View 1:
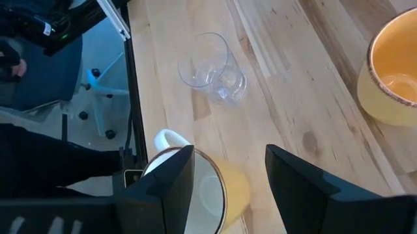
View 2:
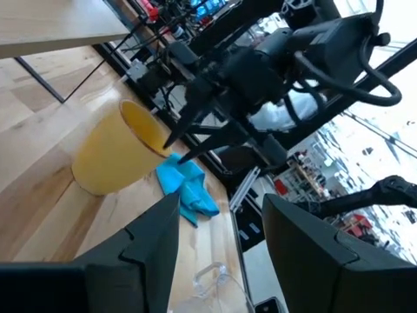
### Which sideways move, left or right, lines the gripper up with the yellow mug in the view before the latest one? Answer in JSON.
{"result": "right"}

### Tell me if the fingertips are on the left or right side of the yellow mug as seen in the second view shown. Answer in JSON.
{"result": "right"}

